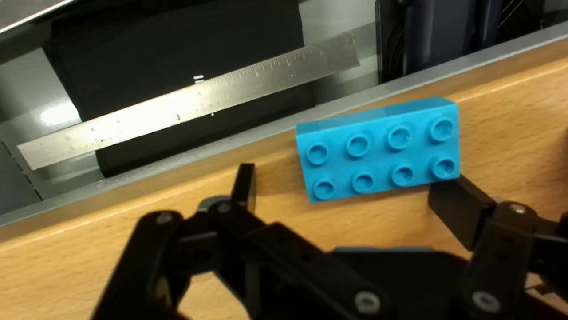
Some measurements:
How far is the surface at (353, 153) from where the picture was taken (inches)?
5.2 inches.

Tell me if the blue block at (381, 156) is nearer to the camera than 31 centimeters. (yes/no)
Yes.

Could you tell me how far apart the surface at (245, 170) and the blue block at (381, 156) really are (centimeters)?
5.9 centimeters.

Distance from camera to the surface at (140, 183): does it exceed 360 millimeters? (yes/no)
No.

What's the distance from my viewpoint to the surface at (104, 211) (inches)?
6.8 inches.

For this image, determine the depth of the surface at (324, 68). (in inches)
9.8 inches.

